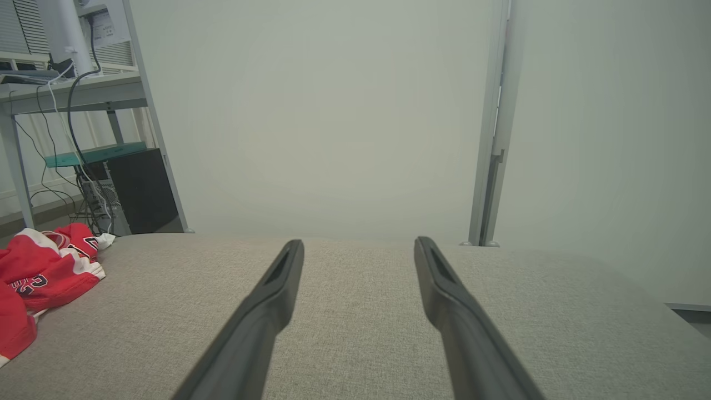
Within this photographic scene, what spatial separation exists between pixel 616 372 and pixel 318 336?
0.923ft

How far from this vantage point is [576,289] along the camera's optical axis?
353 millimetres

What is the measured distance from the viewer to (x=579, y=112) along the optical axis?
593 mm

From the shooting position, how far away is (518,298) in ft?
1.11

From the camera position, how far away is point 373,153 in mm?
722

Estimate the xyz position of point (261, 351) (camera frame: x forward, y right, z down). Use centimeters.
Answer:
(7.0, -2.4, 3.3)

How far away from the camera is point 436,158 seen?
2.281 feet

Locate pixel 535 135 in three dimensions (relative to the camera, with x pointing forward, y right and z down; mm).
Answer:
(631, 420, -204)

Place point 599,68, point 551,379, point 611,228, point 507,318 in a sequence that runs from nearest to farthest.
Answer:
1. point 551,379
2. point 507,318
3. point 599,68
4. point 611,228

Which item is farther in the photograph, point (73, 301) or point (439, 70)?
point (439, 70)

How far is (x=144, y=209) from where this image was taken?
147.1 cm

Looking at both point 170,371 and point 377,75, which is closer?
point 170,371

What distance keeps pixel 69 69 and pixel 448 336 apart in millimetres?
1431

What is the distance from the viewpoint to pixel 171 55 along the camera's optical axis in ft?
2.40

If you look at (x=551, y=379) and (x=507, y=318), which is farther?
(x=507, y=318)

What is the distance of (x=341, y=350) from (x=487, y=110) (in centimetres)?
62.5

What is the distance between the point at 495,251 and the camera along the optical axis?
1.494ft

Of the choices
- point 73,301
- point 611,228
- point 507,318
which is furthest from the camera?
point 611,228

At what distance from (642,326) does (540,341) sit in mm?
129

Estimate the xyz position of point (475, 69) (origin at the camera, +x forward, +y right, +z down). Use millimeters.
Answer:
(610, 272, -346)

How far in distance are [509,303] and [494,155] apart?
456 mm

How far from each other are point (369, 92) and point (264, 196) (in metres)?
0.42

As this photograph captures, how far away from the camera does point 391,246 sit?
479mm
